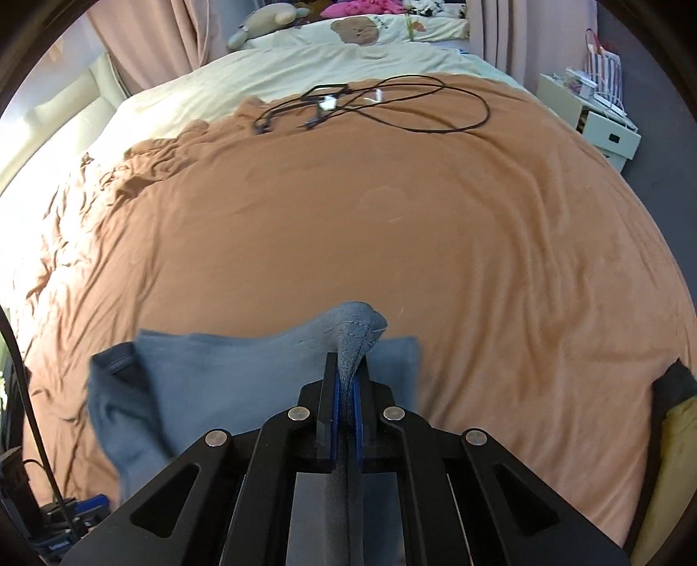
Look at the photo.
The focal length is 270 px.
1. Estimate the distance that separates point column 146, row 186 and point column 420, row 203. Give it in centimeters. Number only.
50.5
2. Measure how far point column 377, row 233 and point column 503, row 208 are from each other. Give it in centimeters. Number only.
12.9
3. From where this photo was taken, how far away is point column 446, row 227 in centimeters? Number only.
23.1
4. How far into the scene is point column 444, row 277, counting from the camera in centimeters? Number only.
21.2
